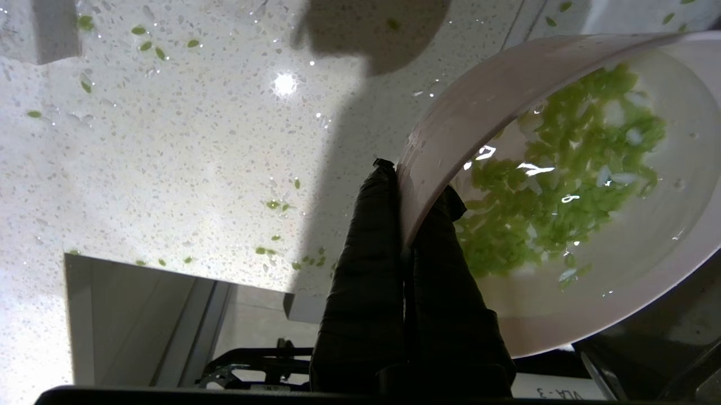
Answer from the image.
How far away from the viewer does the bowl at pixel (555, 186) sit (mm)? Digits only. 150
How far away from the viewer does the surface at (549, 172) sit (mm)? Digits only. 148
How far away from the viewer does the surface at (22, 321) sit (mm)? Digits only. 348
